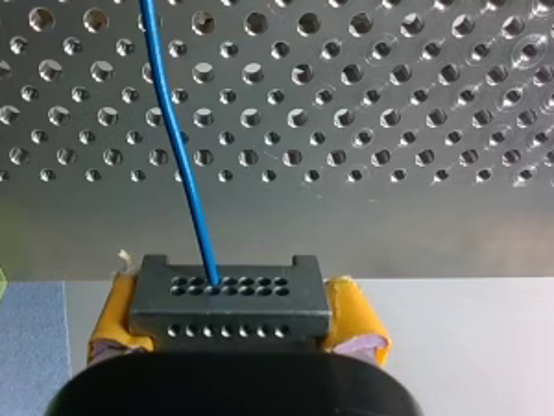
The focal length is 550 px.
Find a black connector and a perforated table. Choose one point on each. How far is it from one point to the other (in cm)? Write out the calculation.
Black connector: at (228, 296), depth ~ 11.9 cm
Perforated table: at (407, 111), depth ~ 23.9 cm
Difference in the image plane ~ 9.7 cm
Depth difference = 23.9 - 11.9 = 12.0 cm
Straight-line distance = sqrt(difference in the image plane**2 + depth difference**2) = sqrt(9.7**2 + 12.0**2) = 15.4 cm
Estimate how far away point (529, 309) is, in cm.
65.8
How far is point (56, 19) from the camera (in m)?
0.208
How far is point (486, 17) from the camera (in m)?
0.214
